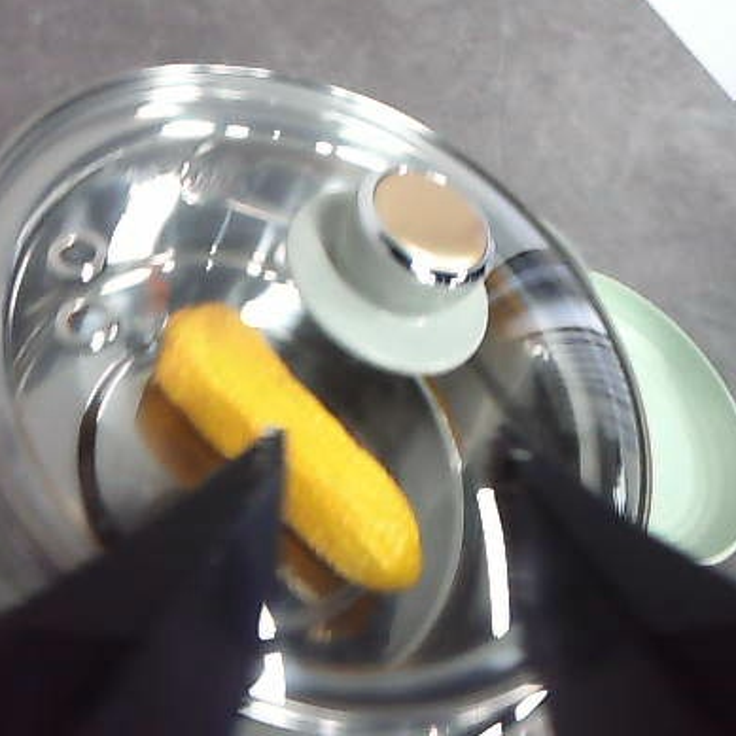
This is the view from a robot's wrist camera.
### If this photo were rotated 180 degrees, would the lid end up to the left or right of the corn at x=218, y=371?
left

### Does dragging the corn rightward take it away from the middle of the image?
no

